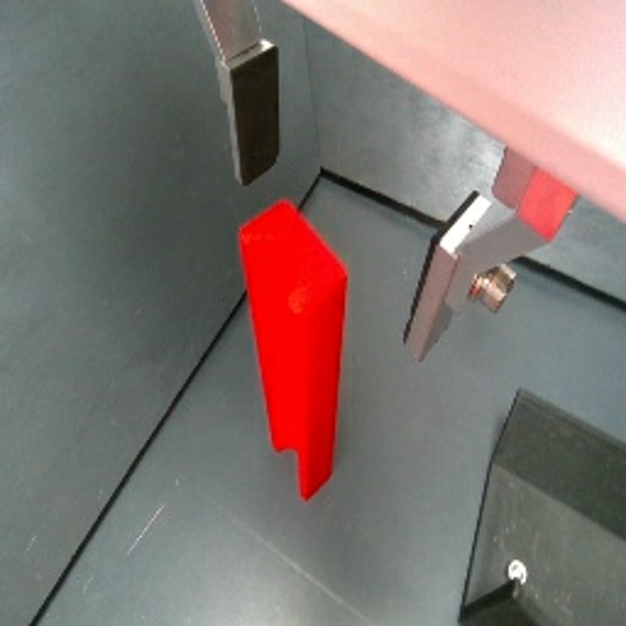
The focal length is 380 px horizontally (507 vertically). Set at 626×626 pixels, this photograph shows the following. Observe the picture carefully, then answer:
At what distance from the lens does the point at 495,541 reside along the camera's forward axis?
228mm

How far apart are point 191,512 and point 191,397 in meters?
0.063

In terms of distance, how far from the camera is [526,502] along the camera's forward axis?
0.237 meters

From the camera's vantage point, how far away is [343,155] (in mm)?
377

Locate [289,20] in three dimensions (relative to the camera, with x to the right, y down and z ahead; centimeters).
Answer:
(-1.5, -21.4, 36.8)

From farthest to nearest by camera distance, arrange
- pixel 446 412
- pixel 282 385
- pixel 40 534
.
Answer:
1. pixel 446 412
2. pixel 40 534
3. pixel 282 385

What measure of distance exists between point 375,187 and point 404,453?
19.5 centimetres

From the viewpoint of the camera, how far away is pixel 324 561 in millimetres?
231

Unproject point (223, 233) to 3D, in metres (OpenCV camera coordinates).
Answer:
(-0.066, -0.049, 0.308)

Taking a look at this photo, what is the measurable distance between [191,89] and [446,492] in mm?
289

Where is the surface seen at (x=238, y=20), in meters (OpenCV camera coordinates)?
(-0.021, -0.071, 0.121)

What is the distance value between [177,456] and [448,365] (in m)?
0.204

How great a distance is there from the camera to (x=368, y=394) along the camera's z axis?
281 millimetres

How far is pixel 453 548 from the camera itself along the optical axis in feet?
0.762

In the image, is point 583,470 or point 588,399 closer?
point 583,470

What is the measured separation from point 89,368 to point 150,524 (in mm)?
84

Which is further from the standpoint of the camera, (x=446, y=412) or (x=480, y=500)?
(x=446, y=412)

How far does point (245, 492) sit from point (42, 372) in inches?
5.27

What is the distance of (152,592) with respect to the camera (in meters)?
0.224

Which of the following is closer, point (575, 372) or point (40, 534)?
point (40, 534)

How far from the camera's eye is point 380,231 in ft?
1.173

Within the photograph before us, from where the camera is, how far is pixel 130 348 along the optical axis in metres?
0.256

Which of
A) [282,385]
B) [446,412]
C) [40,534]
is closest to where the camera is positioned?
[282,385]
